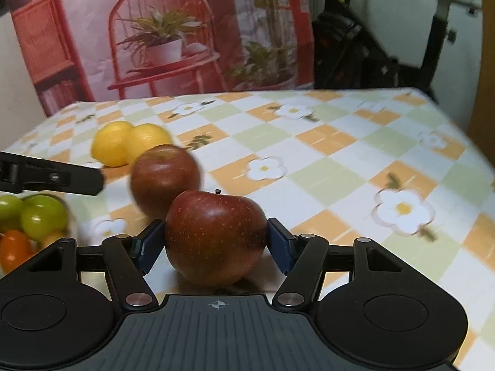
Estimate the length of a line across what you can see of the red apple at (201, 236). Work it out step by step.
Physical size ≈ 5.1 cm
Opposite edges: (164, 234), (265, 242)
Size in pixels = √((265 − 164)² + (242 − 234)²) = 101 px
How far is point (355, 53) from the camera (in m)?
0.994
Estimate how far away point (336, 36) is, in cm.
103.7
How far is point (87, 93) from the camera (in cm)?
87.2
